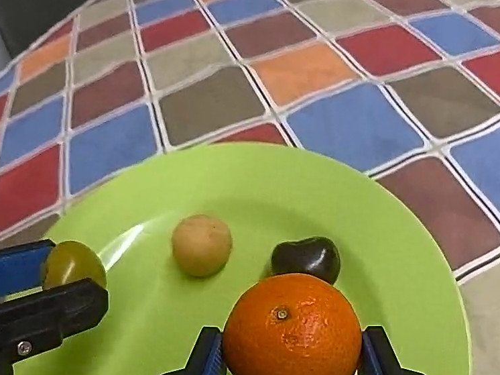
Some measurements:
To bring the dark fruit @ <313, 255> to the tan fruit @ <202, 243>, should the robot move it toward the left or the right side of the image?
left
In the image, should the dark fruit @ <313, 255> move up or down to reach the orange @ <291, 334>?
down
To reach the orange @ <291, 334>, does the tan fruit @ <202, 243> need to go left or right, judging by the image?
right
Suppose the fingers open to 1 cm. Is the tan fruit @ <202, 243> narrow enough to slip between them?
No
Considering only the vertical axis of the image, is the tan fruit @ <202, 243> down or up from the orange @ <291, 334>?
up
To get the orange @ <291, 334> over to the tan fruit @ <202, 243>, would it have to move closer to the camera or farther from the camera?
farther
